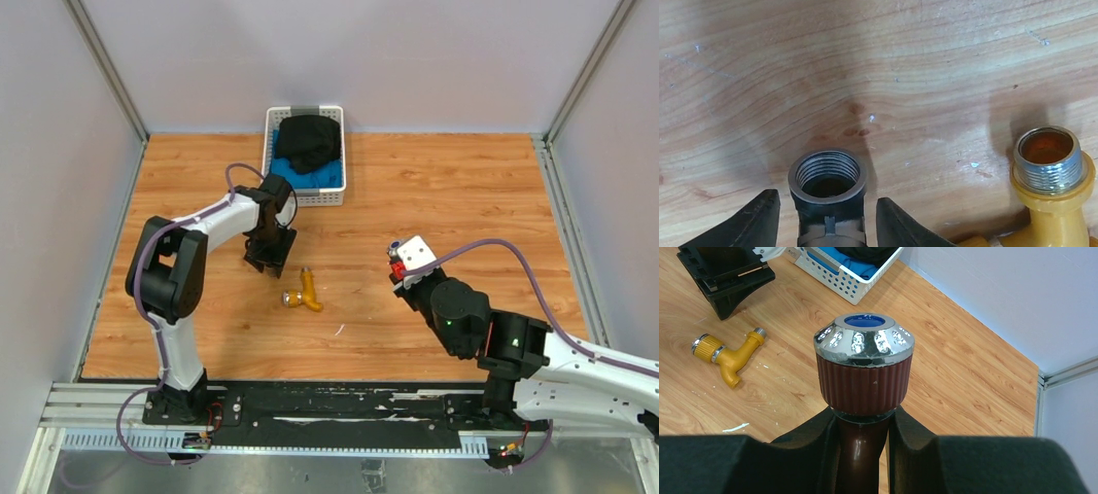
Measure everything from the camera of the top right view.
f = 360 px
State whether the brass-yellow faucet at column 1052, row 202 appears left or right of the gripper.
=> Right!
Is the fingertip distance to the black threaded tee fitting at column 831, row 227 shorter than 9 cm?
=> yes
